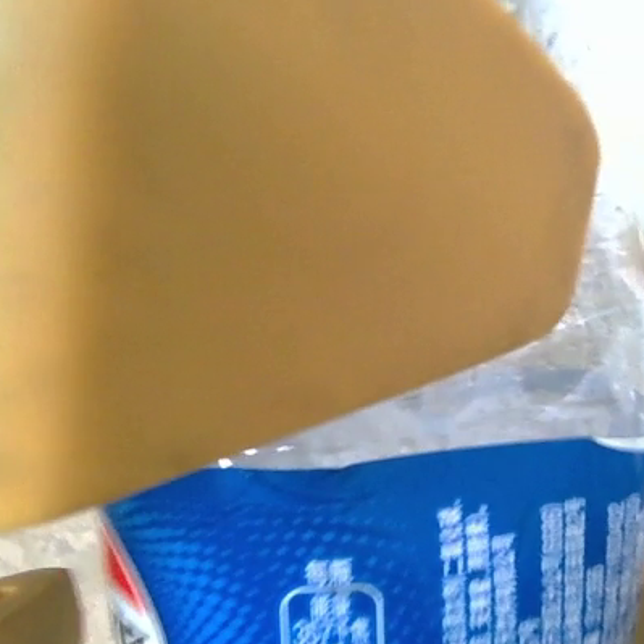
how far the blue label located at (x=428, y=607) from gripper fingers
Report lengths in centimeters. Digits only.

4

